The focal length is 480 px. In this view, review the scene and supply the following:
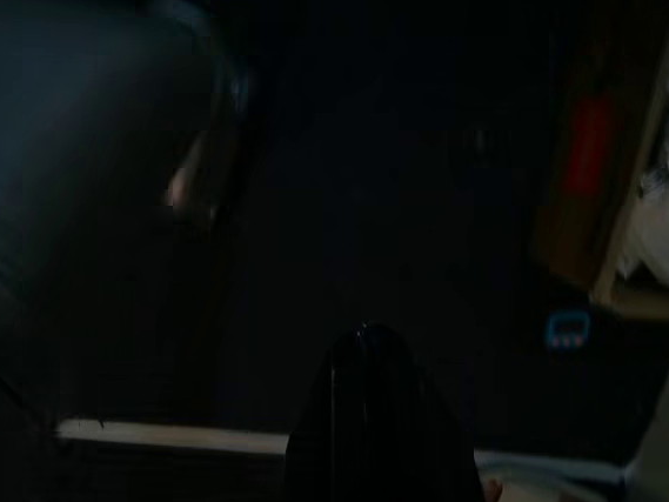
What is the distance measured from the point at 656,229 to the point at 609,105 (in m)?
0.123

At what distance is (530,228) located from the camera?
599 mm

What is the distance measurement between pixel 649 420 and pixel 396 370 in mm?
798

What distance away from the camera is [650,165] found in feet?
1.358

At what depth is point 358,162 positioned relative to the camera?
55.8 centimetres

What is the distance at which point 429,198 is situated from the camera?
22.74 inches

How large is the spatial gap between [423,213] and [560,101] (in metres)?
0.194

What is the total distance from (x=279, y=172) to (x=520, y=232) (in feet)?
1.005

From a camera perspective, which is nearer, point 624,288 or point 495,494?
point 624,288

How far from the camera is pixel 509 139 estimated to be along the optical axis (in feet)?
1.891

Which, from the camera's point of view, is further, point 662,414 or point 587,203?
point 662,414

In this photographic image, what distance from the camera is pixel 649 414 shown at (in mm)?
701

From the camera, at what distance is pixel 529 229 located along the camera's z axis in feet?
1.966

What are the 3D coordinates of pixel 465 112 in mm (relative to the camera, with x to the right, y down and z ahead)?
(152, -162, 564)

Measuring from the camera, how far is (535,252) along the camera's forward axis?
58.4 centimetres

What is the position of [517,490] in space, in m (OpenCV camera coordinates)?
(0.259, 0.338, 0.674)

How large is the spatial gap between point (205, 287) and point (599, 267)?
41.7cm

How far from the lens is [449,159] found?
57.2cm

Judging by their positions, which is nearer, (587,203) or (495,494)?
(587,203)

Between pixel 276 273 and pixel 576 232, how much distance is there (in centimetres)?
32.8

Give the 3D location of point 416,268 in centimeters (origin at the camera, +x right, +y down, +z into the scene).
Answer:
(10.1, 2.2, 59.2)
